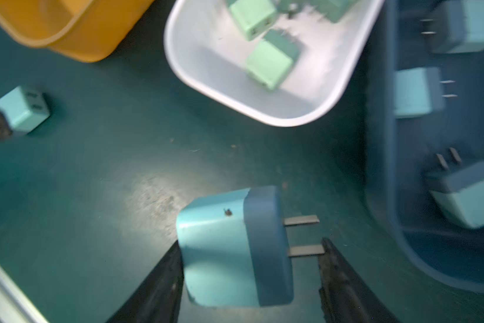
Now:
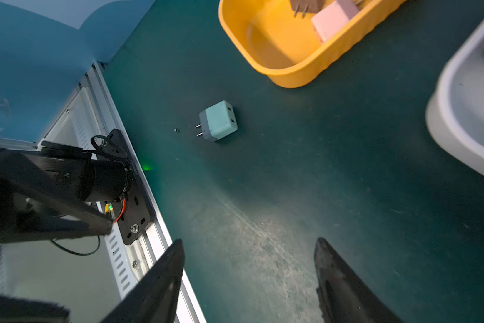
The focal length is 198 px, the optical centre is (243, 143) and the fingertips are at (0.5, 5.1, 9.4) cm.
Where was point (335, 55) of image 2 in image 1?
[127, 21]
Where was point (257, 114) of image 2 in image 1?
[71, 96]
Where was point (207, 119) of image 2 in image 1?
[3, 110]
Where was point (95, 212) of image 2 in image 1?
out of view
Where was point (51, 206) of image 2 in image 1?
out of view
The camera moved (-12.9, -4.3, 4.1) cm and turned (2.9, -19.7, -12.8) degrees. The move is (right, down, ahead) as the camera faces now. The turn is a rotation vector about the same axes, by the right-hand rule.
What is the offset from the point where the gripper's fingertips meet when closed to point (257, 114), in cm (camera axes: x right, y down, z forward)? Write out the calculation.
In image 1: (71, 96)
Lens distortion: small
Without the rotation = (71, 96) rotated by (-2.9, 19.7, 12.8) degrees = (177, 91)
Parallax in x = 177 - 257 = -80 px
Pixels from centre = 177 - 243 = -66 px
Depth = (focal length * move right - pixels from centre * move ahead) / parallax = (198 * (-12.9) - (-66) * 4.1) / (-80) = (-2554.2 - (-270.6)) / (-80) = -2283.6 / (-80) = 28.5 cm
Right of the camera ~ 2.0 cm
Down from the camera ~ -3.8 cm
From the fingertips = (right, down, depth) - fingertips = (2.0, -3.8, 28.5) - (0.5, 5.1, 9.4) = (1.5, -8.9, 19.1) cm
Between the fingers? no
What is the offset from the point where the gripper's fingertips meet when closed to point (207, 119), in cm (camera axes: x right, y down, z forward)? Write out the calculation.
In image 1: (3, 110)
Lens distortion: small
Without the rotation = (3, 110) rotated by (-2.9, 19.7, 12.8) degrees = (134, 95)
Parallax in x = 134 - 207 = -73 px
Pixels from centre = 134 - 243 = -109 px
Depth = (focal length * move right - pixels from centre * move ahead) / parallax = (198 * (-12.9) - (-109) * 4.1) / (-73) = (-2554.2 - (-446.9)) / (-73) = -2107.3 / (-73) = 28.9 cm
Right of the camera ~ -5.3 cm
Down from the camera ~ -3.2 cm
From the fingertips = (right, down, depth) - fingertips = (-5.3, -3.2, 28.9) - (0.5, 5.1, 9.4) = (-5.8, -8.3, 19.5) cm
Between the fingers? no
